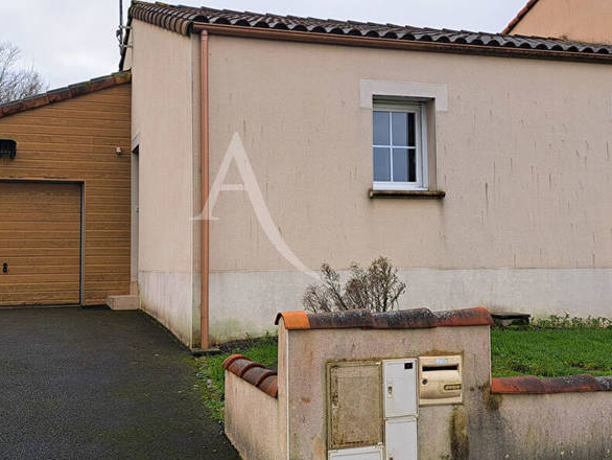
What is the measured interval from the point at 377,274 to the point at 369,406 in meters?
3.93

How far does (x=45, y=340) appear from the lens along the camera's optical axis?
29.4 ft

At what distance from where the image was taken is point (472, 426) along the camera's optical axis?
13.6 ft

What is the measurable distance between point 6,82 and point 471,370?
32.1 metres

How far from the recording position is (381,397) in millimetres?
3963

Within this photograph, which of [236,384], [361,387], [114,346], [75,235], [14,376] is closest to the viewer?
[361,387]

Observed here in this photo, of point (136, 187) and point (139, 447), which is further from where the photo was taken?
point (136, 187)

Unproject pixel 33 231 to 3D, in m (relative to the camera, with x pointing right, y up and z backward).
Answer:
(-4.84, -0.03, -12.53)

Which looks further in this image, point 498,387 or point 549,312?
point 549,312

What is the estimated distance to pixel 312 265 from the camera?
8746mm

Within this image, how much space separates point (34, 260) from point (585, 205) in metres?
9.01

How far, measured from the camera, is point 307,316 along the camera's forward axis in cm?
388

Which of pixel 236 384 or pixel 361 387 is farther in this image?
pixel 236 384

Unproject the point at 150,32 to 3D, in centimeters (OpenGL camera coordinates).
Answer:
(-249, 316, -1132)

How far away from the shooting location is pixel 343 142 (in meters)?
8.96

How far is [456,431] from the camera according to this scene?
13.5 ft

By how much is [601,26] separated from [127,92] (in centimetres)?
959

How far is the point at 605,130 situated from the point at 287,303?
17.3 feet

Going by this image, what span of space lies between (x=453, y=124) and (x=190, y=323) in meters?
4.29

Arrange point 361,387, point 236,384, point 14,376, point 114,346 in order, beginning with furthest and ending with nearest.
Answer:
point 114,346 > point 14,376 > point 236,384 > point 361,387

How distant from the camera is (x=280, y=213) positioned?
8.62 m

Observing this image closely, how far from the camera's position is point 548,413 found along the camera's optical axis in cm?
432

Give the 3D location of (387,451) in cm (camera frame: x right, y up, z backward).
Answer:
(44, -120, -398)
